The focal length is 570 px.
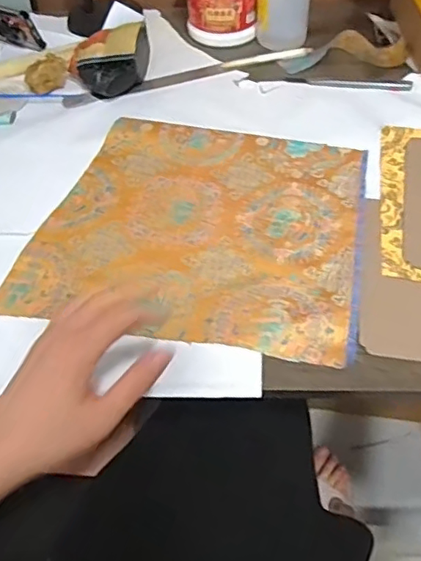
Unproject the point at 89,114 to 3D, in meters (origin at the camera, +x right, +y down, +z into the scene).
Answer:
(-0.164, -0.224, 0.747)

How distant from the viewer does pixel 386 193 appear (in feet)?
2.080

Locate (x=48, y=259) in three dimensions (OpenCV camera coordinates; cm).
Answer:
(-16.7, -2.5, 59.8)

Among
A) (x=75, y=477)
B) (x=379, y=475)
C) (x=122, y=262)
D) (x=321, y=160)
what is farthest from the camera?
(x=379, y=475)

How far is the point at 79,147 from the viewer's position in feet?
2.317

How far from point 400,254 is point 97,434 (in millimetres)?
348

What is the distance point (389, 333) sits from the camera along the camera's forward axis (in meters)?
0.530

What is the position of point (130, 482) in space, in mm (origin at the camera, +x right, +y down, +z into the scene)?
(-67, 164, 520)

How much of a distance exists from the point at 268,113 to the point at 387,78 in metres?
0.186

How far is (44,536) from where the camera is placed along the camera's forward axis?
0.517 metres

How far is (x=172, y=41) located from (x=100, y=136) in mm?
219

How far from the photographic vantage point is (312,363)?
52.2cm

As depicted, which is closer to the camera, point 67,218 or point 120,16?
point 67,218

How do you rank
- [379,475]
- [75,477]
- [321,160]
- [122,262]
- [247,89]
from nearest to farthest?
[75,477]
[122,262]
[321,160]
[247,89]
[379,475]

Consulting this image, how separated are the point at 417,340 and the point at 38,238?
0.388m

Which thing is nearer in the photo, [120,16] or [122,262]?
[122,262]

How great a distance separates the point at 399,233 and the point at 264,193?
0.498 ft

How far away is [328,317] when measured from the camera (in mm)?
541

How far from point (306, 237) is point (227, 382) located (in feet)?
0.586

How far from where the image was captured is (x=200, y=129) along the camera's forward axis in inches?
27.92

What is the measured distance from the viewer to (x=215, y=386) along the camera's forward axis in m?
0.515

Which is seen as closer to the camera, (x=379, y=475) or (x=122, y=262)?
(x=122, y=262)

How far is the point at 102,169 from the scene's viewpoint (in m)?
0.678
